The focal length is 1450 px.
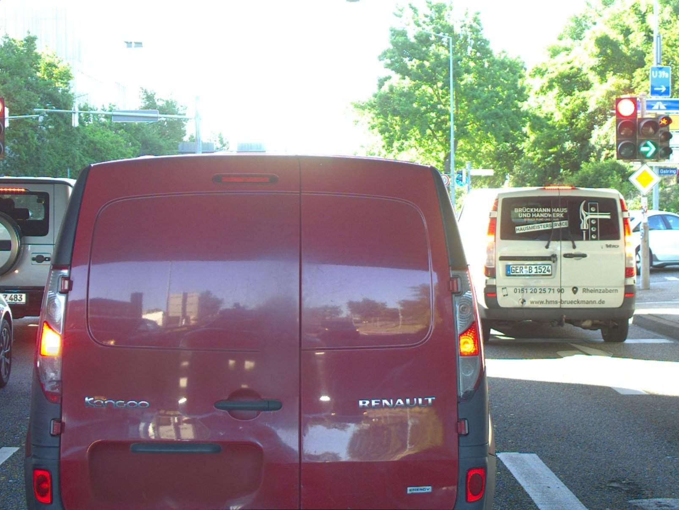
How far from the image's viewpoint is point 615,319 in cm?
1643

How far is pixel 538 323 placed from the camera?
16.4 meters

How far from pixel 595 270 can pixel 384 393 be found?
11.6m

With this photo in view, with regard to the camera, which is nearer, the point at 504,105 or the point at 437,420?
the point at 437,420

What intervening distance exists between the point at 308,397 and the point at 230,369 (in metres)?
0.29

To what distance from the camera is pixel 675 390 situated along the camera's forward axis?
13.0m

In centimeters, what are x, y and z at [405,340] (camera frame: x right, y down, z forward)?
(23, 30, 511)

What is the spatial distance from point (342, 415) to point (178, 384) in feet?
1.91

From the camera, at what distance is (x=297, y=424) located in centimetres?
506

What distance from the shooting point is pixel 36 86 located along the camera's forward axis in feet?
257

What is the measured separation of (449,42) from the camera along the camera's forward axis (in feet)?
242

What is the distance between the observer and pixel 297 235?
5.12 meters

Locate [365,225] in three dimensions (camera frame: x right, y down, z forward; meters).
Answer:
(0.09, -0.10, 5.14)

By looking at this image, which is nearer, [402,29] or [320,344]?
[320,344]

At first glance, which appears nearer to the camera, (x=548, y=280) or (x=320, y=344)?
(x=320, y=344)

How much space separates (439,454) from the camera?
5.15 m

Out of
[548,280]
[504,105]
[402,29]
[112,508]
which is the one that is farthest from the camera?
[402,29]

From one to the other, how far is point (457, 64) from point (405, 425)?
219ft

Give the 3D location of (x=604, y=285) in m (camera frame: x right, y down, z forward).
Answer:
(2.99, 0.34, 16.44)

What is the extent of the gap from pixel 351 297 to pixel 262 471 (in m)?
0.68

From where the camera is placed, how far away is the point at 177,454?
5.07 m

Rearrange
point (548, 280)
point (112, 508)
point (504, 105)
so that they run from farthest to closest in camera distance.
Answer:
point (504, 105) > point (548, 280) > point (112, 508)

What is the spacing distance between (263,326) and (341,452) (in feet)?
1.70
